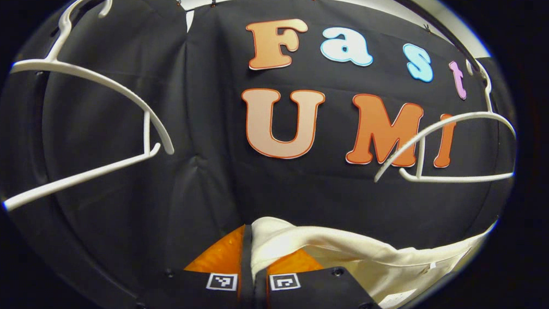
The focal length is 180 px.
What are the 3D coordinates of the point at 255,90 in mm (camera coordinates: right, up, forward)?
(-73, 299, 667)

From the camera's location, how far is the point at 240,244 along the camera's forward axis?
0.384ft

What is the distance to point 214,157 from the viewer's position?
79.4cm

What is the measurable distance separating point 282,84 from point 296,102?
10.0cm

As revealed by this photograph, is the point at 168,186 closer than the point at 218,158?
Yes

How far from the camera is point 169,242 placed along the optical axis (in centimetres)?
55.2

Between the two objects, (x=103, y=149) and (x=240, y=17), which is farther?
(x=240, y=17)

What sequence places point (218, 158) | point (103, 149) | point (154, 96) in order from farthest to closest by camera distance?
point (218, 158)
point (154, 96)
point (103, 149)

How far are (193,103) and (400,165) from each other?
0.94m

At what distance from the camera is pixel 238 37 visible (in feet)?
2.04

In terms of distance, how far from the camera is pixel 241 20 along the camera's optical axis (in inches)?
23.60

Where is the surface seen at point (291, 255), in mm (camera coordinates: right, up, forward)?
(15, -84, 108)

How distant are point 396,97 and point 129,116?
964mm

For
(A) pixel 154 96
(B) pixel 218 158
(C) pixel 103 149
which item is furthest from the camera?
(B) pixel 218 158

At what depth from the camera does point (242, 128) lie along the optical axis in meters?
0.73

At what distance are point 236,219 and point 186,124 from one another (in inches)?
25.53

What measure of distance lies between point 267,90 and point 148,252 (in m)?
0.89

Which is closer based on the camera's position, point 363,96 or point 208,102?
point 363,96

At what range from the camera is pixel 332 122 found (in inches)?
24.28

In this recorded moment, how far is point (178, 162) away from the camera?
653mm

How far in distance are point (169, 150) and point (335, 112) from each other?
1.882 ft

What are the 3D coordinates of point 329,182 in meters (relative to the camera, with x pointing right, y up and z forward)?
(0.220, -0.128, 0.660)

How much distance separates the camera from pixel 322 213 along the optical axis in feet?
2.27
